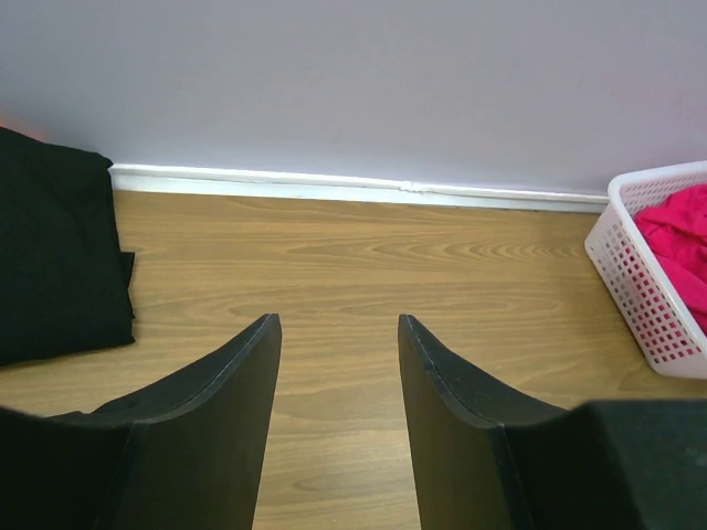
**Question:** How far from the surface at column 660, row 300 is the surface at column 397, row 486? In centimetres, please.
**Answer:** Approximately 34.3 cm.

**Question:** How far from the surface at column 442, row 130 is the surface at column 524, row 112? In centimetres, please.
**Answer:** Approximately 9.2 cm.

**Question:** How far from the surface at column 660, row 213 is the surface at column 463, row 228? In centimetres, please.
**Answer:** Approximately 25.5 cm.

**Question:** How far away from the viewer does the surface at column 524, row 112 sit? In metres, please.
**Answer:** It's roughly 0.480 m from the lens.

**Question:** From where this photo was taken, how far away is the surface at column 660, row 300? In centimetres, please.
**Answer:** Close to 46.5 cm.

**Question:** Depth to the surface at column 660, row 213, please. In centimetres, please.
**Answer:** Maybe 55.1 cm.

